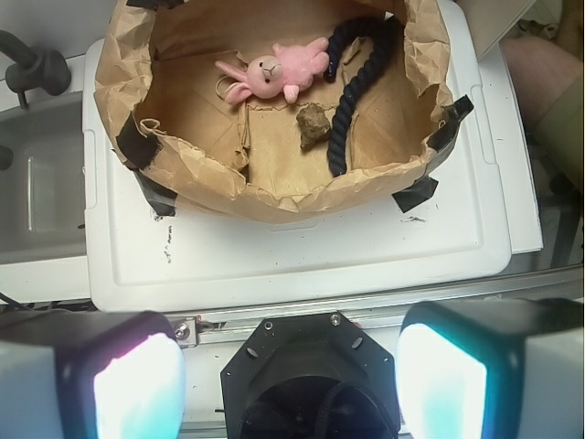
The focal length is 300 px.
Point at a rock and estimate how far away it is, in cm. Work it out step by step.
Position in the image: (313, 125)
Edge pixels: (310, 103), (316, 142)
Size in pixels = sqrt((316 - 310)^2 + (142 - 103)^2) = 39 px
Physical size: about 3.5 cm
Distance from the camera = focal length * physical size / size in pixels = 300 * 3.5 / 39 = 26.9 cm
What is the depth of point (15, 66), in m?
0.290
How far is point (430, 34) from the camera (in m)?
0.193
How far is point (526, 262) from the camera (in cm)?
27.8
